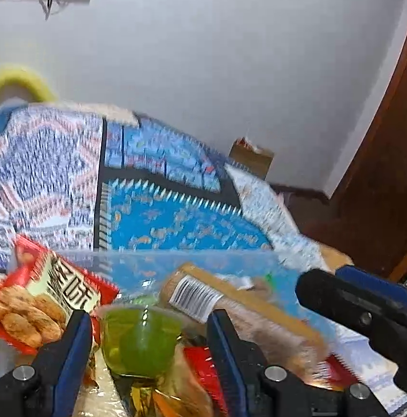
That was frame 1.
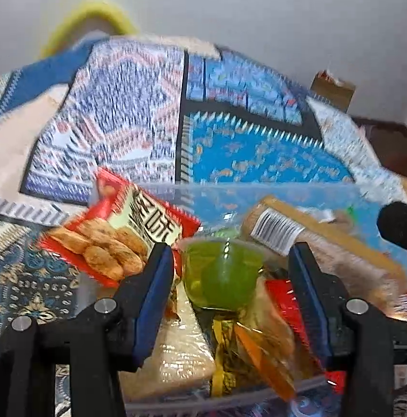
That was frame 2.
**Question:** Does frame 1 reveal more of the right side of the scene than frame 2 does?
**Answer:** yes

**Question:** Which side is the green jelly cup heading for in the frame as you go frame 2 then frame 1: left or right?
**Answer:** left

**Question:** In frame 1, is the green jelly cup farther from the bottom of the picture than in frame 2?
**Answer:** no

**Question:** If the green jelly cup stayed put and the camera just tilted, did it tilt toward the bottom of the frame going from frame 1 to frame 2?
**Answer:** yes

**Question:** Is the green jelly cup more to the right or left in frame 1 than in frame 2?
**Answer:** left

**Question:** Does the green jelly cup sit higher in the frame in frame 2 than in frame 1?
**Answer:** yes

